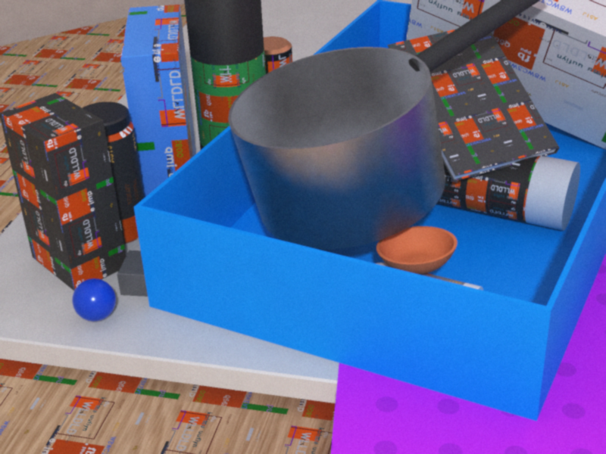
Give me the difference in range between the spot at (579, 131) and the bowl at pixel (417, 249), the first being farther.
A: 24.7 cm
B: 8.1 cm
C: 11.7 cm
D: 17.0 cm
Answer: A
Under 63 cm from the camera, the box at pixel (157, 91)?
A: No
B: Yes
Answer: A
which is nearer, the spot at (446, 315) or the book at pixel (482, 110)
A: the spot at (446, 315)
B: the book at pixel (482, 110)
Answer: A
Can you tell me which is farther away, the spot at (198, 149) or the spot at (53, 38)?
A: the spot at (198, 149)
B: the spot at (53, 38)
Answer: B
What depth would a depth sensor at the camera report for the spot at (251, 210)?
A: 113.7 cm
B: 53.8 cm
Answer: A
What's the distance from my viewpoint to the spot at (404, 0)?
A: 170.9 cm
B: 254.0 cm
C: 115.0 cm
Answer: A
